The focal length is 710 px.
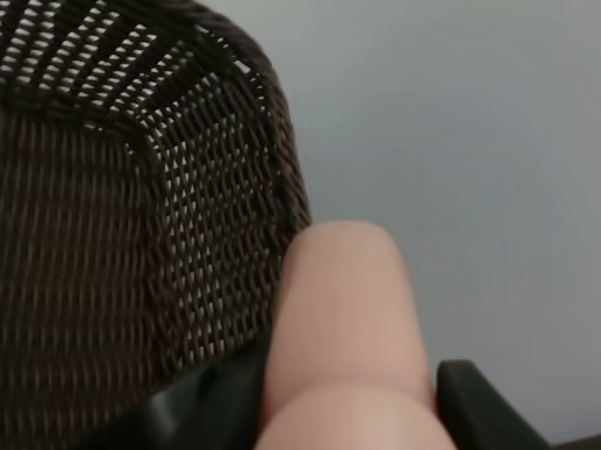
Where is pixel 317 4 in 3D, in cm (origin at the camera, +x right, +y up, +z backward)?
(1.1, 13.7, -44.1)

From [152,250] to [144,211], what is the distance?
2.5 cm

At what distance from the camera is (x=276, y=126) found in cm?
38.3

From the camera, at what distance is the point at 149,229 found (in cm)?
39.8

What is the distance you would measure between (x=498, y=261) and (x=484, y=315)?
2.8 centimetres

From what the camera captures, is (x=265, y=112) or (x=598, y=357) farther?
(x=265, y=112)

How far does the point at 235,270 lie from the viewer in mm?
366

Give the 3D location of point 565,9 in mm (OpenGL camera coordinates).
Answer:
(133, 108, -351)

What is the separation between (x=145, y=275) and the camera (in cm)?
38.7

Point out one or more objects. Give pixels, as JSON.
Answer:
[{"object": "pink bottle", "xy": [340, 299]}]

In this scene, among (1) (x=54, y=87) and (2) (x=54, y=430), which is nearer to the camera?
(2) (x=54, y=430)

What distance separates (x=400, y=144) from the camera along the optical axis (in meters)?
0.392

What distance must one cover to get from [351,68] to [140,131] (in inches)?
5.07

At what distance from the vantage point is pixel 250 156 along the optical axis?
38.6 cm

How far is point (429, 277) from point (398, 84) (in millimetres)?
111

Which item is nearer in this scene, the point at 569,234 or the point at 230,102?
the point at 569,234

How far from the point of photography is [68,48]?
361mm

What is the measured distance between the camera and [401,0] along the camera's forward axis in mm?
407
